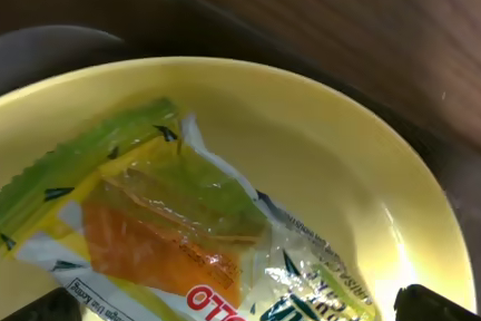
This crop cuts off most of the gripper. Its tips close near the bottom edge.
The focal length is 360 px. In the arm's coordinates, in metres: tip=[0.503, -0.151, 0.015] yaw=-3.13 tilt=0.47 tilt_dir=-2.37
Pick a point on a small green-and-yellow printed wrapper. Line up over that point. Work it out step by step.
Small green-and-yellow printed wrapper: at (177, 244)
Going straight down, the gripper lands at: (228, 301)
Gap right in the image: about -0.014 m
Gap up in the image: about 0.018 m
Image right, in the arm's axes = (cos(yaw), sin(yaw)) = (cos(-3.13), sin(-3.13)) = (-1.000, -0.012)
Image up, in the arm's axes = (-sin(yaw), cos(yaw)) = (0.012, -1.000)
Move = gap right * image right + gap up * image up = -0.014 * (-1.000, -0.012) + 0.018 * (0.012, -1.000) = (0.014, -0.018) m
New position = tip + move = (0.503, -0.151) + (0.014, -0.018) = (0.517, -0.169) m
Distance to move = sqrt(0.014^2 + (-0.018)^2) = 0.023 m
Lined up before the move (within 0.02 m)? 0.023 >= 0.02, so no
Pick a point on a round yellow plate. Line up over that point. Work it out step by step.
Round yellow plate: at (365, 177)
Going straight down, the gripper lands at: (228, 301)
Gap right in the image: about 0.044 m
Gap up in the image: about 0.031 m
Image right, in the arm's axes = (cos(yaw), sin(yaw)) = (cos(-3.13), sin(-3.13)) = (-1.000, -0.012)
Image up, in the arm's axes = (-sin(yaw), cos(yaw)) = (0.012, -1.000)
Move = gap right * image right + gap up * image up = 0.044 * (-1.000, -0.012) + 0.031 * (0.012, -1.000) = (-0.044, -0.032) m
New position = tip + move = (0.503, -0.151) + (-0.044, -0.032) = (0.459, -0.183) m
Distance to move = sqrt((-0.044)^2 + (-0.032)^2) = 0.054 m
Lined up before the move (within 0.02 m)? 0.054 >= 0.02, so no
